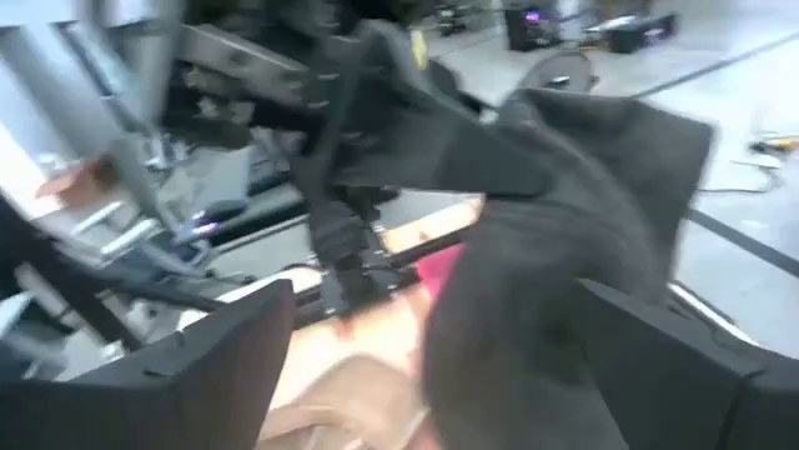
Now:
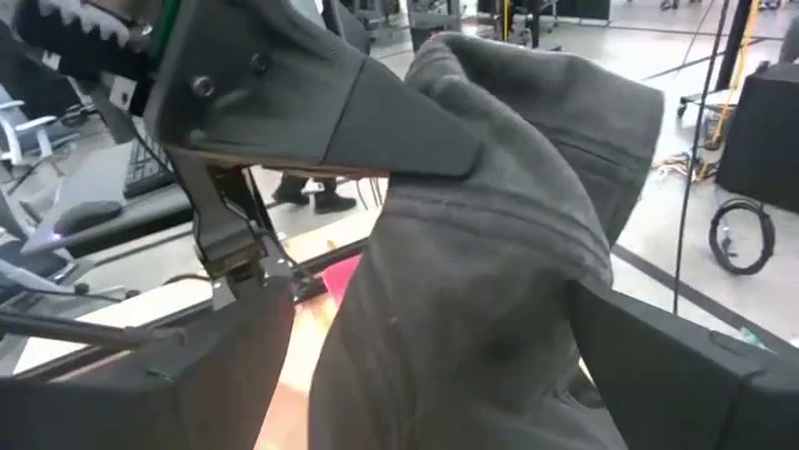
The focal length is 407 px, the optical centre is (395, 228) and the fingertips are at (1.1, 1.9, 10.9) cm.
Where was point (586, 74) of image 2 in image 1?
[640, 115]
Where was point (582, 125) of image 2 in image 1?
[636, 155]
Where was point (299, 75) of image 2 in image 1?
[413, 124]
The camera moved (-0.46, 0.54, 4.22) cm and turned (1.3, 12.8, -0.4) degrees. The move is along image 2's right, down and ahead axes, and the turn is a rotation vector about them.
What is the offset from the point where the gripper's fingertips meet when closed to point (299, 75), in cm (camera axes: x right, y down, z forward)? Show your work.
Same point in image 1: (413, 124)
Lens distortion: small
Without the rotation = (413, 124) rotated by (-1.3, -12.8, 0.4) degrees = (322, 132)
Disparity in y = 132 − 75 = 57 px
Pixels from centre = 132 − 228 = -96 px
Depth = (focal length × move down − pixels from centre × move ahead) ÷ disparity = (407 × 0.54 − (-96) × 4.22) ÷ 57 = (219.78 − (-405.12)) ÷ 57 = 624.9 ÷ 57 = 11.0 cm
Right of the camera = (x − centre x) × depth ÷ focal length = (299 − 395) × 11.0 ÷ 407 = -2.6 cm
Down from the camera = (y − centre y) × depth ÷ focal length = (75 − 228) × 11.0 ÷ 407 = -4.1 cm
Offset = (right, down, depth) − fingertips = (-2.6, -4.1, 11.0) − (1.1, 1.9, 10.9) = (-3.7, -6.0, 0.1) cm
Between the fingers? no
